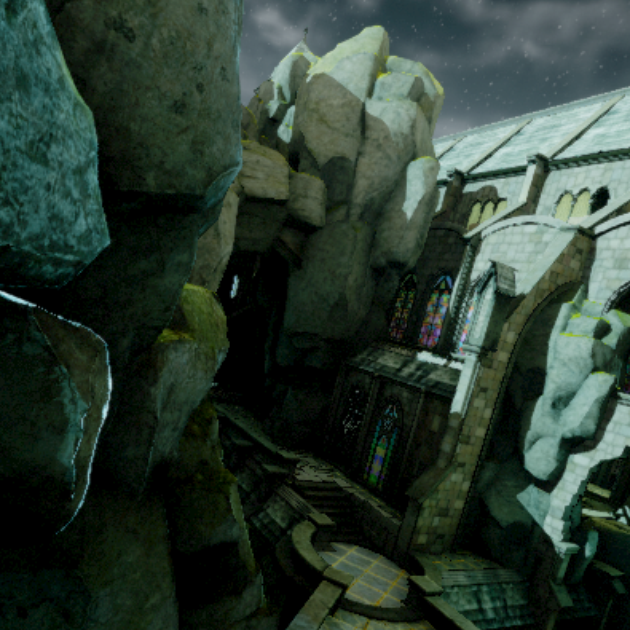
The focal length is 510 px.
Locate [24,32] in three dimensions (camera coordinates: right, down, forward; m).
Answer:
(-1.97, -1.87, 3.62)

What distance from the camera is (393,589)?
727 inches

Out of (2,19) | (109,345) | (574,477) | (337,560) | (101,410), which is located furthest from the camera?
(574,477)

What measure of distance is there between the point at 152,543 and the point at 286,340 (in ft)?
71.9

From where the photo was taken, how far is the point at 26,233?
13.0 feet

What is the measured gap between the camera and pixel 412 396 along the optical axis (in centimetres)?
2456

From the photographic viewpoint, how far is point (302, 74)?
39.8 m

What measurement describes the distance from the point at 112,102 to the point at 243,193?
2025 cm

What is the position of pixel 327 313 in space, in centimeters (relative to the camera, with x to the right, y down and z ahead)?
(61, 8, 2830)

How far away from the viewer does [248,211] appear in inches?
1042

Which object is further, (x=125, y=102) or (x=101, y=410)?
(x=101, y=410)

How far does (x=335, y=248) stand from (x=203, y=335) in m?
18.0

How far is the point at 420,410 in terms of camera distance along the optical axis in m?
23.7

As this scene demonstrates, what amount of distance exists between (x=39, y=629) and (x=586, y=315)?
22.6 m

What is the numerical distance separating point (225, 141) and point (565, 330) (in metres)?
19.3

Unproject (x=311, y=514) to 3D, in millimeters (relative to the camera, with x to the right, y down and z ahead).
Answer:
(-149, 8618, 20988)

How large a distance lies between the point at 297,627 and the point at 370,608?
13.9ft

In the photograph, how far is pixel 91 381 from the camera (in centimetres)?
640

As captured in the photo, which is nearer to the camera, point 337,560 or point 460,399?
point 337,560

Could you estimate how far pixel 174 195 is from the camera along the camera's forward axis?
260 inches

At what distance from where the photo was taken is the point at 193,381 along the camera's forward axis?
33.0 ft

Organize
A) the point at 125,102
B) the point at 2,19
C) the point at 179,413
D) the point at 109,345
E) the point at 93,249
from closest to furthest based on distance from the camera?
the point at 2,19, the point at 93,249, the point at 125,102, the point at 109,345, the point at 179,413

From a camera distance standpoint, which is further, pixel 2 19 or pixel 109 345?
pixel 109 345
